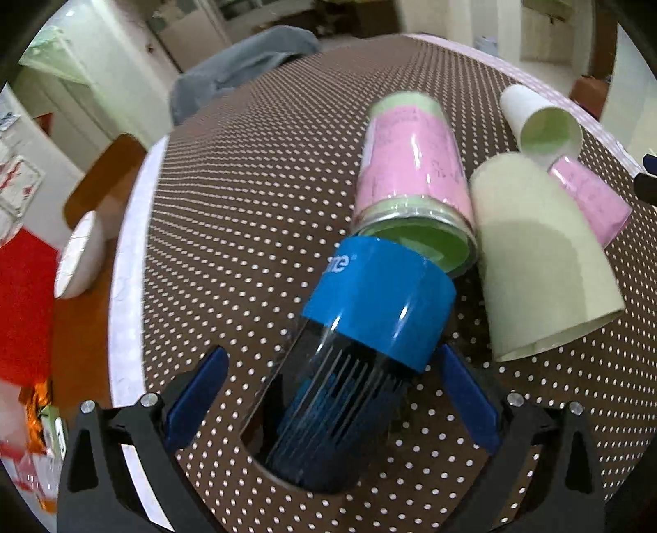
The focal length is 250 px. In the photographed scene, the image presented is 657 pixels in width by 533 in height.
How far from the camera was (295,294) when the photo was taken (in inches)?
5.99

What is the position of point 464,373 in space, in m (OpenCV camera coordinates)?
(0.050, 0.037, 0.080)

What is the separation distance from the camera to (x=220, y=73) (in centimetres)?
49.3

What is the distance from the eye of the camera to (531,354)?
97 millimetres

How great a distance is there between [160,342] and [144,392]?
49 mm

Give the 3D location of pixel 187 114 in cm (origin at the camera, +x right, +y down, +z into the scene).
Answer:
(-40.8, -45.6, 53.1)

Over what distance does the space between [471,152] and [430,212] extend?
0.126 metres

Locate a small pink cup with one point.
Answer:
(591, 201)

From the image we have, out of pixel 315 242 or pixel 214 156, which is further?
pixel 214 156

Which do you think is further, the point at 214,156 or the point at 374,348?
the point at 214,156

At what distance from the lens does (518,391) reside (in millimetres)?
92

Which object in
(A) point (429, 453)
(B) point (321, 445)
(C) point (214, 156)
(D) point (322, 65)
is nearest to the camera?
(B) point (321, 445)

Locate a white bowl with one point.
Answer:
(78, 258)

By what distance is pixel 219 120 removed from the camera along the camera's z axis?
32.1 centimetres

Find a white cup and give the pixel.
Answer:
(541, 122)

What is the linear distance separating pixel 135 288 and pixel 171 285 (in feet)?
0.222

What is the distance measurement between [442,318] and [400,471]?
0.271 feet

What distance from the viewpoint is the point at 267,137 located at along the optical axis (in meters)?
0.243

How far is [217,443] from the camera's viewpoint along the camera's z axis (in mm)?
122

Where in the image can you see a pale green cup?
(538,262)

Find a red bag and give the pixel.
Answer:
[20,308]

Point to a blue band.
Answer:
(384, 301)

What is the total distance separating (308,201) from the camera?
0.595 ft
